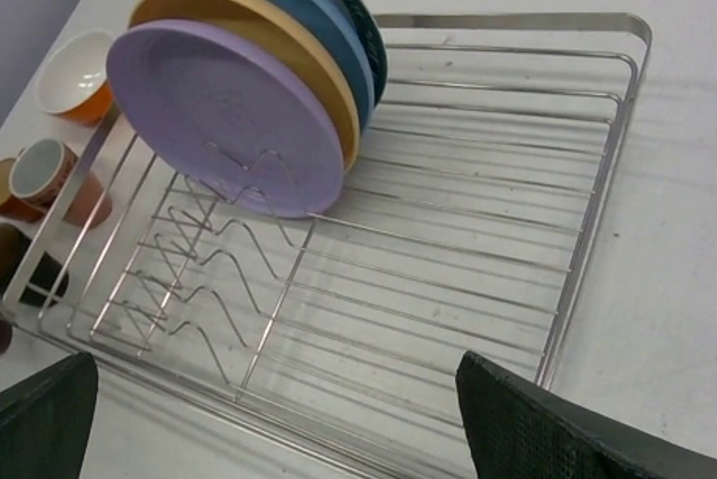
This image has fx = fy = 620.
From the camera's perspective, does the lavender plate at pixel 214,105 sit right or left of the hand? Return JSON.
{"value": "left"}
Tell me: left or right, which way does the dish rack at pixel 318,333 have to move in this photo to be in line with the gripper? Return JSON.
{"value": "left"}
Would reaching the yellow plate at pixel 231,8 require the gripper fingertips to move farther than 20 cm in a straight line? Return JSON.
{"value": true}
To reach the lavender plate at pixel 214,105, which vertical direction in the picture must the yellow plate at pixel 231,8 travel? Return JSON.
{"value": "down"}
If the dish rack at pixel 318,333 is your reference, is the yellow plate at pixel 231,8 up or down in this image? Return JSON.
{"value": "up"}
